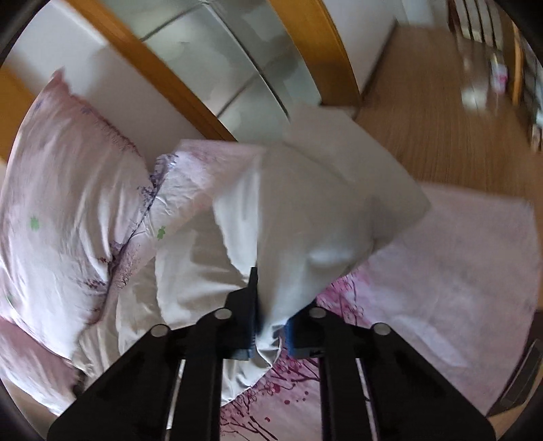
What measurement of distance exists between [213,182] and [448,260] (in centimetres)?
24.5

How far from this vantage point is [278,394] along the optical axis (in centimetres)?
10.5

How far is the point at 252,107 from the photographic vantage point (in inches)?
36.52

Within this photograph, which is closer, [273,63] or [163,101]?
[163,101]

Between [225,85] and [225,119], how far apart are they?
6.53 inches

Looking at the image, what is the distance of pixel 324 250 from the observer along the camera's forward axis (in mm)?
94

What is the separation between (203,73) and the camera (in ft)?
2.269

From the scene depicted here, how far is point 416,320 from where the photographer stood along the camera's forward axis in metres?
0.087

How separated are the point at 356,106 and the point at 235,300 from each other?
142.8 centimetres

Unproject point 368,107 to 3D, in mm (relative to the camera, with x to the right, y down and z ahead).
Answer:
(608, -715, 1070)

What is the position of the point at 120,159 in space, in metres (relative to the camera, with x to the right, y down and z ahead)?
(-0.252, -0.105, 0.275)

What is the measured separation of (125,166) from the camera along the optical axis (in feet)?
0.926

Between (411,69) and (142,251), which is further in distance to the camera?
(411,69)

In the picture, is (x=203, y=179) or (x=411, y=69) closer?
(x=203, y=179)

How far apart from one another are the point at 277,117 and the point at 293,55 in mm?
425

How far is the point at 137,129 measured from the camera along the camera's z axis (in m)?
0.362

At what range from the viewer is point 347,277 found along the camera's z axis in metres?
0.121
